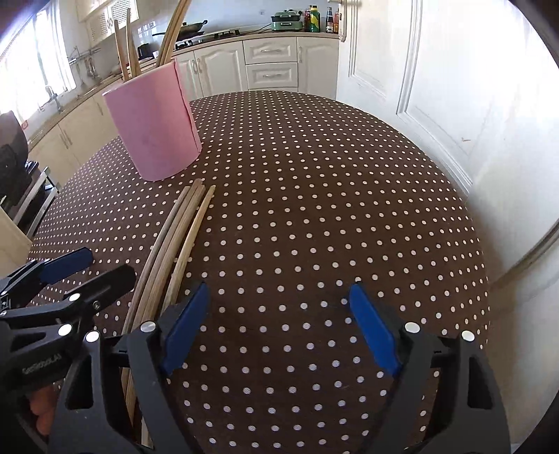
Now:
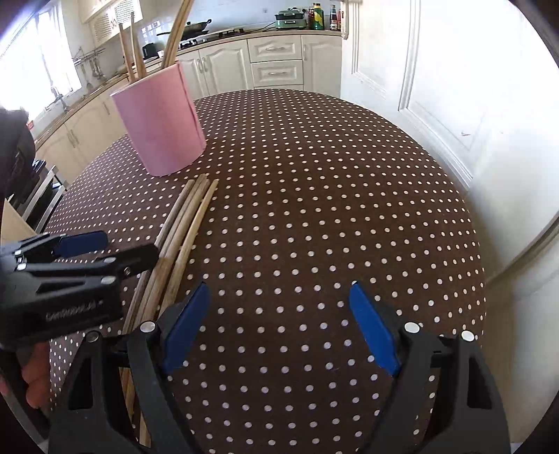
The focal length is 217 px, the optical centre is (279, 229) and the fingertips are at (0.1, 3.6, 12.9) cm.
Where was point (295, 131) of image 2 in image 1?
[294, 135]
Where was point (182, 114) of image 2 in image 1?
[177, 115]
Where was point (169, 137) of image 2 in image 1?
[164, 139]
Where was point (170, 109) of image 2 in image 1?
[164, 110]
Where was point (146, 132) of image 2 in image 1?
[139, 134]
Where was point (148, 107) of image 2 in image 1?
[141, 107]
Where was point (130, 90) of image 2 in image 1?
[122, 89]
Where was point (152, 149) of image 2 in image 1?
[145, 152]
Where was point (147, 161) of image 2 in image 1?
[139, 165]
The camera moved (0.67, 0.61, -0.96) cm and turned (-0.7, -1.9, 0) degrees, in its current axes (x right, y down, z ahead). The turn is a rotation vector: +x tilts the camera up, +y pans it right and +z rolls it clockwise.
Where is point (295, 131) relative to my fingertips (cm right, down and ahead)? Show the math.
In image 1: (294, 135)
Lens distortion: small
With the camera's turn undone = (294, 135) rotated by (0.7, 1.9, 0) degrees = (301, 132)
Parallax in x = 301 − 295 = 6 px, too small to triangulate
Depth ≈ 24.8 cm
Right of the camera ≈ 1.9 cm
Down from the camera ≈ -12.1 cm
From the fingertips = (right, down, depth) − fingertips = (1.9, -12.1, 24.8) − (0.1, 3.6, 12.9) = (1.8, -15.7, 11.9) cm
Would closing now pinch that exact spot? no
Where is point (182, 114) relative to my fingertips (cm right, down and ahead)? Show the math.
In image 1: (177, 115)
Lens distortion: too large to triangulate
Depth ≈ 18.7 cm
Right of the camera ≈ -10.1 cm
Down from the camera ≈ -12.0 cm
From the fingertips = (right, down, depth) − fingertips = (-10.1, -12.0, 18.7) − (0.1, 3.6, 12.9) = (-10.2, -15.6, 5.8) cm
Would closing now pinch that exact spot? no
